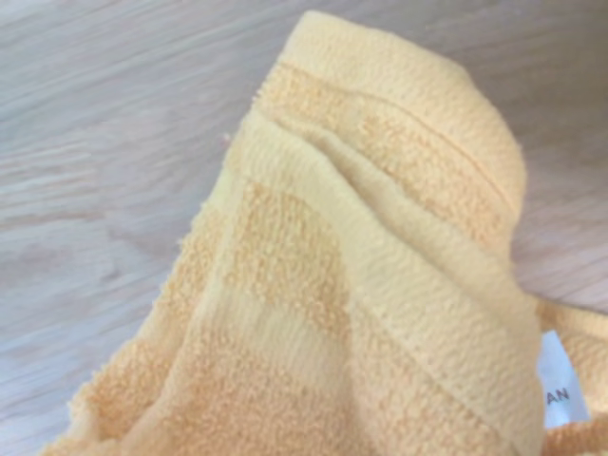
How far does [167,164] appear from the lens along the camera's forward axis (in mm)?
185

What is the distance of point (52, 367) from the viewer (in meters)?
0.178

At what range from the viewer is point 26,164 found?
18.9 centimetres

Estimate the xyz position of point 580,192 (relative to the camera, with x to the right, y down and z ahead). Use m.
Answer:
(0.082, -0.012, 0.176)

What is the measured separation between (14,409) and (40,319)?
2.8 cm

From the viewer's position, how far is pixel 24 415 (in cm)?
17.6

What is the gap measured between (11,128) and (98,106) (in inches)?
1.19

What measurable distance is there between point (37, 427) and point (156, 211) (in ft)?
0.246

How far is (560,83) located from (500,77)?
1.9cm

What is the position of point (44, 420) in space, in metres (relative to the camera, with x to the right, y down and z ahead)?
(-0.082, 0.058, 0.176)

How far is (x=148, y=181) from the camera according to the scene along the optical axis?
0.605ft

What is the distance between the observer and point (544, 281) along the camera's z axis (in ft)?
0.568

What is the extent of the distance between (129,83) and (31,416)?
11.0 cm

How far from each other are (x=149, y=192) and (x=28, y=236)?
42 millimetres

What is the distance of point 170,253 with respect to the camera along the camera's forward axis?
0.181 metres

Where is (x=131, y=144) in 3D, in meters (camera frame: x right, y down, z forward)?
(-0.059, -0.028, 0.187)

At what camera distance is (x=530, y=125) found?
0.180 meters

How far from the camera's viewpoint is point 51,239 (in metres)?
0.184
